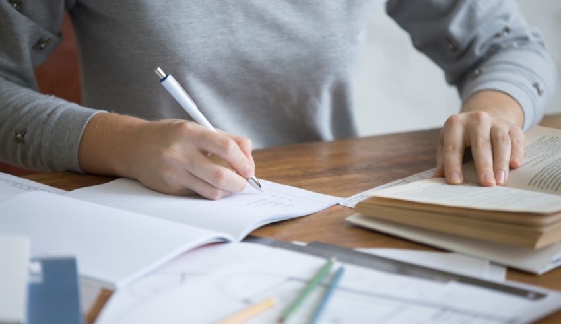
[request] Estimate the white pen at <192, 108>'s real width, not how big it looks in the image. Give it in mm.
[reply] ~9 mm.
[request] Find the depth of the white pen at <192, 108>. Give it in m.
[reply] ~0.824 m.
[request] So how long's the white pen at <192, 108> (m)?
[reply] ~0.135 m.
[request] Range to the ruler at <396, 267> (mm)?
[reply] ~672 mm.
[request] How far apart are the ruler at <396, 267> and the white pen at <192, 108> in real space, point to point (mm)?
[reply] ~246 mm.
